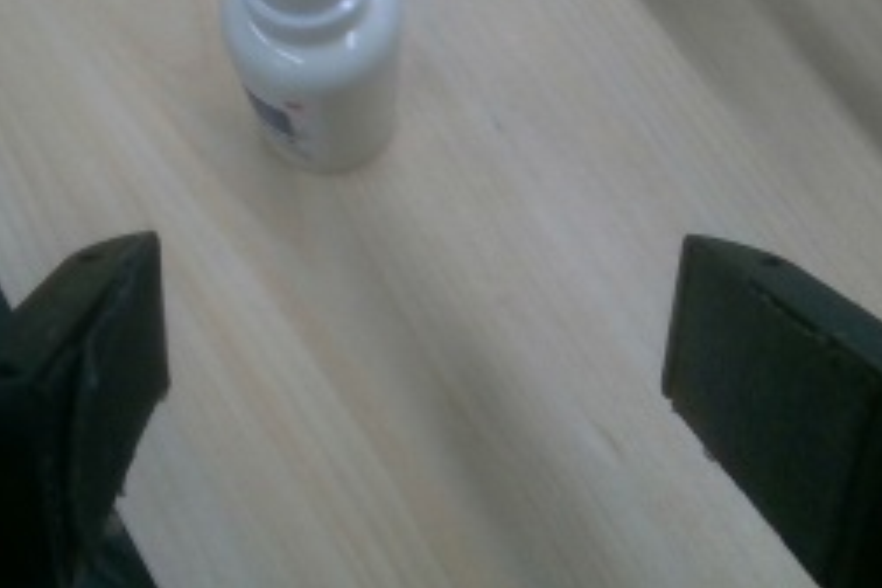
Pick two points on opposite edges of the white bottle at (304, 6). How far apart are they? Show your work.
True size ~ 2.8 cm
Opposite edges: (226, 1), (401, 13)
Size in pixels = sqrt((401 - 226)**2 + (13 - 1)**2) = 175 px
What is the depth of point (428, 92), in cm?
17.2
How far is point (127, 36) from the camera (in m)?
0.18
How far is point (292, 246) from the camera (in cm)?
16.6
